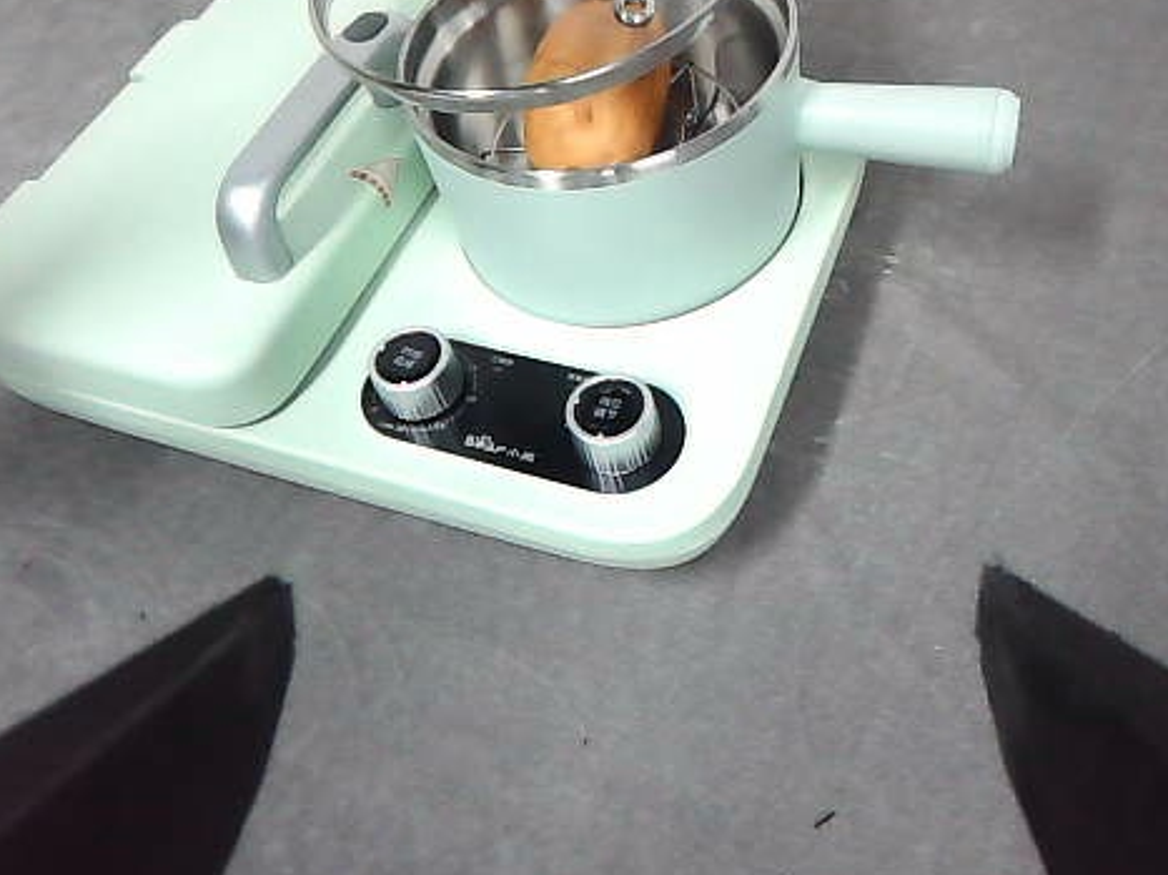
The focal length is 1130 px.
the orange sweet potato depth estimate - 43 cm
